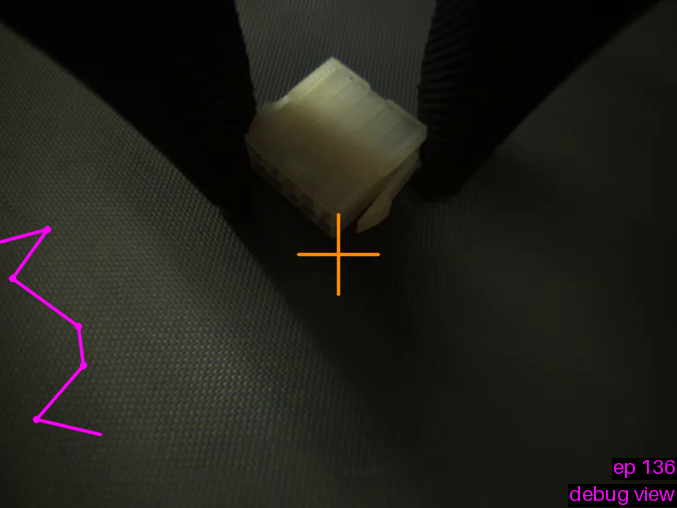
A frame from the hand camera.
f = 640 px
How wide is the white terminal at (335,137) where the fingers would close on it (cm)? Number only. 2.8
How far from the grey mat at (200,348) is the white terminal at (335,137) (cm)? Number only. 4.6
